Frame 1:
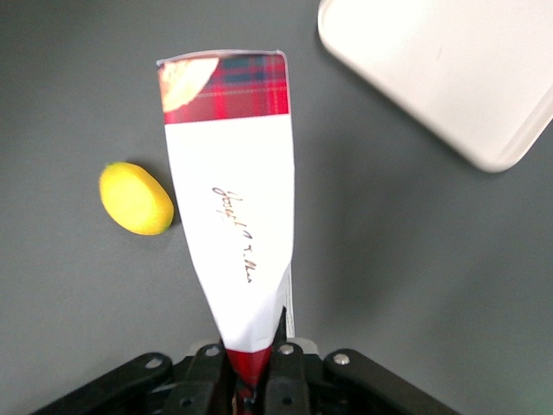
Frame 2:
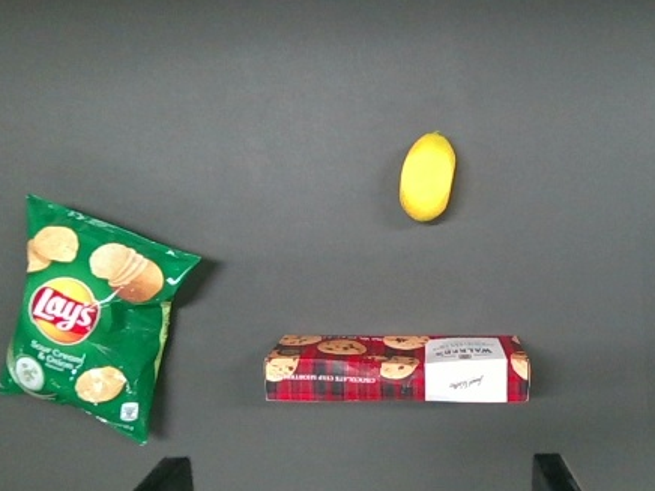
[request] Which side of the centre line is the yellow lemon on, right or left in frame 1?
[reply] left
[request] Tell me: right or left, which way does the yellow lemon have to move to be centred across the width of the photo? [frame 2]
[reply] left
